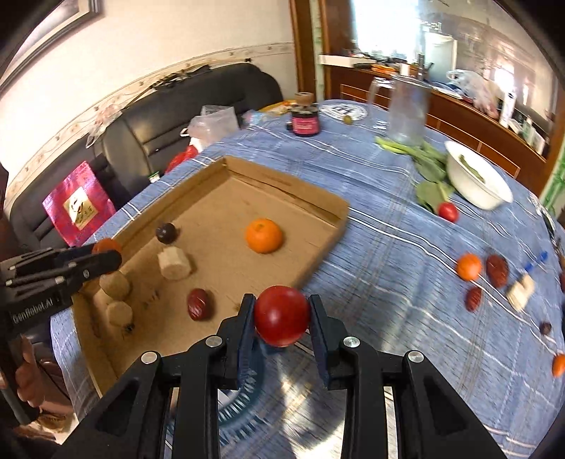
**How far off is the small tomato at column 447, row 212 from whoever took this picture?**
215 mm

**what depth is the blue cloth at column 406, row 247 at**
213 mm

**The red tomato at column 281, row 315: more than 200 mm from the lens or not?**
no

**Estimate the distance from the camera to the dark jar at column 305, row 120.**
369 mm

